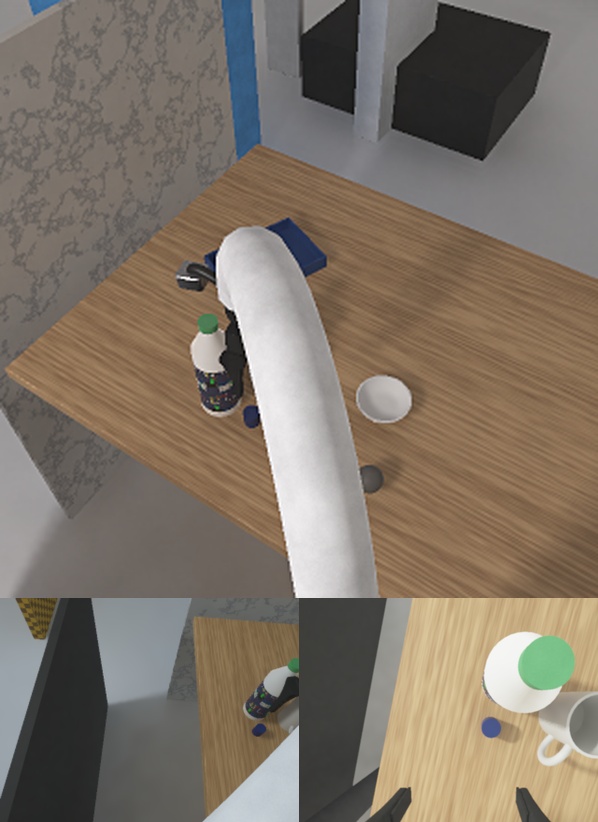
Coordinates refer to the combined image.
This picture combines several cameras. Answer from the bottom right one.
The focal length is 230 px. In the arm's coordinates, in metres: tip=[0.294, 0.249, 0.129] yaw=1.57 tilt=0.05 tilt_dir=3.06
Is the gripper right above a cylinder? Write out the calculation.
Cylinder: pixel (491, 727)
Where the gripper would land: (471, 740)
Gap right in the picture: about 0.028 m
Gap up in the picture: about 0.023 m
Picture right, in the arm's axes = (cos(yaw), sin(yaw)) = (cos(1.57), sin(1.57)) = (0.001, 1.000)
Picture up, in the arm's axes = (-sin(yaw), cos(yaw)) = (-1.000, 0.001)
Move = gap right * picture right + gap up * picture up = 0.028 * (0.001, 1.000) + 0.023 * (-1.000, 0.001) = (-0.023, 0.028) m
Target = tip + move = (0.294, 0.249) + (-0.023, 0.028) = (0.271, 0.277) m
Length of the move = sqrt((-0.023)^2 + 0.028^2) = 0.036 m
Lined up (within 0.02 m)? 0.036 >= 0.02, so no
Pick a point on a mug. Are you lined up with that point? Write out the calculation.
Mug: pixel (588, 724)
Where the gripper would land: (471, 740)
Gap right in the picture: about 0.167 m
Gap up in the picture: about 0.027 m
Picture right, in the arm's axes = (cos(yaw), sin(yaw)) = (cos(1.57), sin(1.57)) = (0.001, 1.000)
Picture up, in the arm's axes = (-sin(yaw), cos(yaw)) = (-1.000, 0.001)
Move = gap right * picture right + gap up * picture up = 0.167 * (0.001, 1.000) + 0.027 * (-1.000, 0.001) = (-0.027, 0.167) m
Target = tip + move = (0.294, 0.249) + (-0.027, 0.167) = (0.267, 0.416) m
Length of the move = sqrt((-0.027)^2 + 0.167^2) = 0.169 m
Lined up (within 0.02 m)? 0.169 >= 0.02, so no
